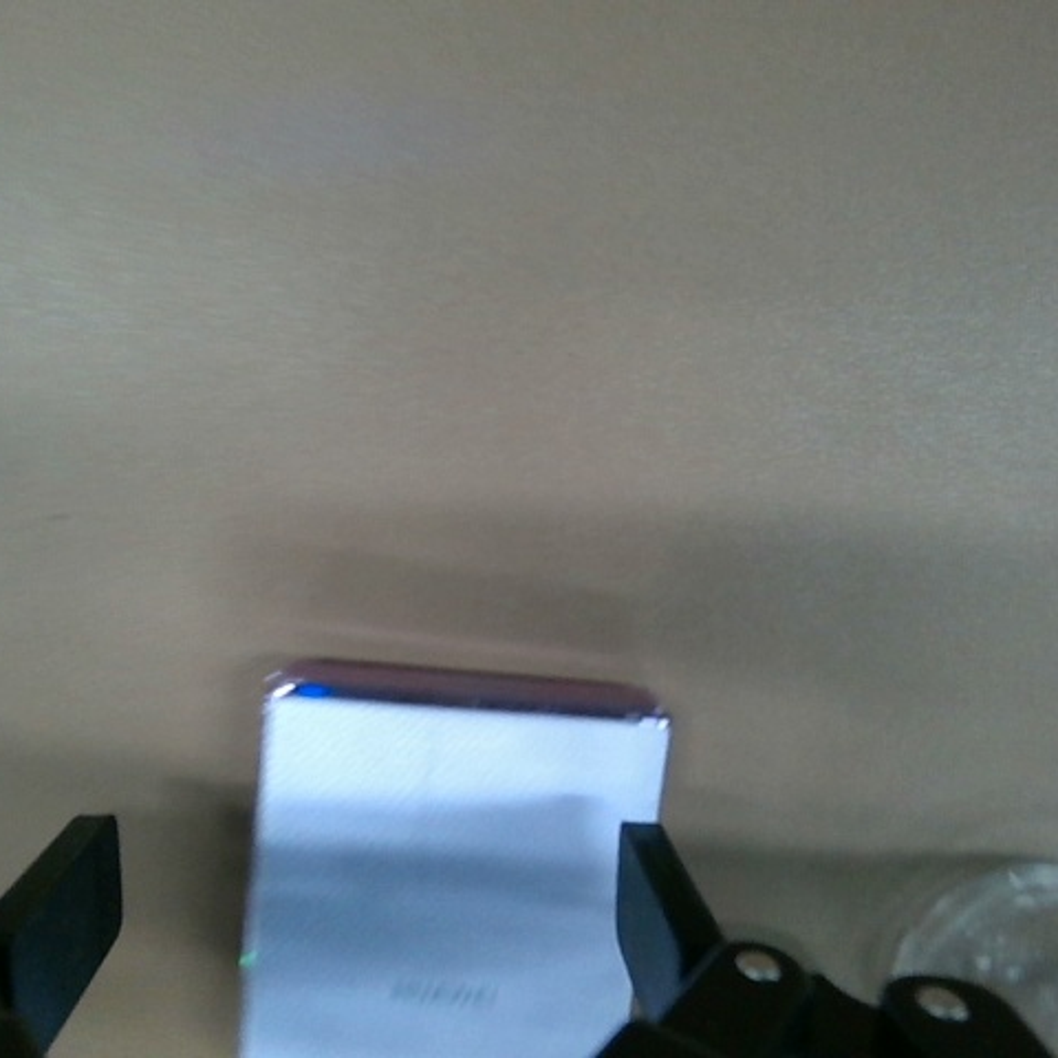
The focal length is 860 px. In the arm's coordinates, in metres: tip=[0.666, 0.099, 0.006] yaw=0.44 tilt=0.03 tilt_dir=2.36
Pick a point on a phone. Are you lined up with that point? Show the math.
Phone: pixel (439, 810)
Where the gripper would land: (377, 842)
Offset right in the picture: about 0.013 m
Offset up in the picture: about 0.008 m
Picture right, in the arm's axes = (cos(yaw), sin(yaw)) = (cos(0.44), sin(0.44)) = (0.905, 0.426)
Picture up, in the arm's axes = (-sin(yaw), cos(yaw)) = (-0.426, 0.905)
Move = offset right * picture right + offset up * picture up = 0.013 * (0.905, 0.426) + 0.008 * (-0.426, 0.905) = (0.008, 0.013) m
Goal = tip + move = (0.666, 0.099) + (0.008, 0.013) = (0.674, 0.112) m
Distance to move = sqrt(0.008^2 + 0.013^2) = 0.015 m
Lined up (within 0.02 m)? 0.015 < 0.02, so yes
